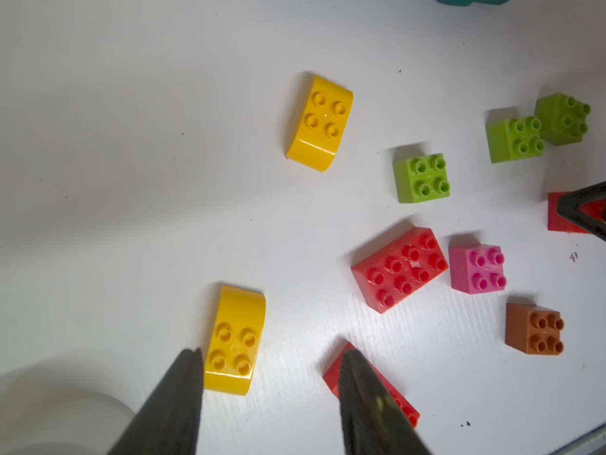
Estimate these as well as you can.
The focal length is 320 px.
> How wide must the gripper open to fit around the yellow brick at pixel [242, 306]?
30 mm
